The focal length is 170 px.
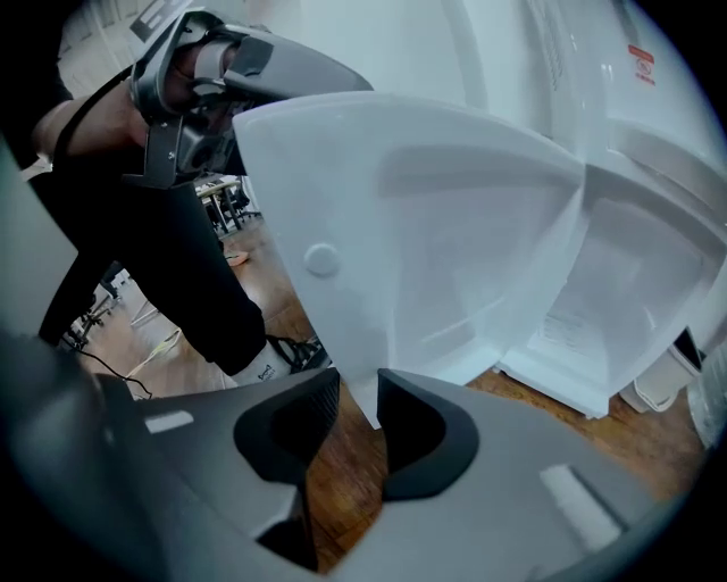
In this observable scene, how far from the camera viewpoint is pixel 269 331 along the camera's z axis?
0.501 meters
